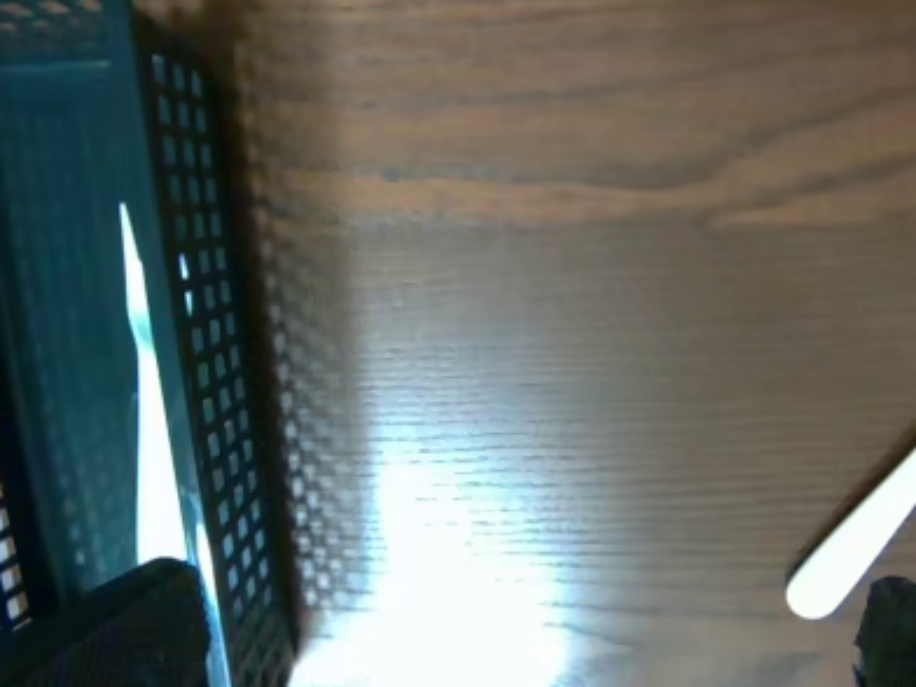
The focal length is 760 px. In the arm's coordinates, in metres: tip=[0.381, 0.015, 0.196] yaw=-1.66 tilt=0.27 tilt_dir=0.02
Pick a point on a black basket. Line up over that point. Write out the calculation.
Black basket: at (15, 328)
Spot straight below the gripper: (543, 352)
Error right in the image ≈ -0.212 m
Error up in the image ≈ 0.007 m
Image right, in the arm's axes = (cos(yaw), sin(yaw)) = (cos(-1.66), sin(-1.66)) = (-0.089, -0.996)
Image up, in the arm's axes = (-sin(yaw), cos(yaw)) = (0.996, -0.089)
Move = error right × image right + error up × image up = -0.212 × (-0.089, -0.996) + 0.007 × (0.996, -0.089) = (0.026, 0.211) m
Target = tip + move = (0.381, 0.015) + (0.026, 0.211) = (0.407, 0.226) m
Distance to move = √(0.026² + 0.211²) = 0.213 m
Already lined up (within 0.02 m)? 0.213 ≥ 0.02, so no
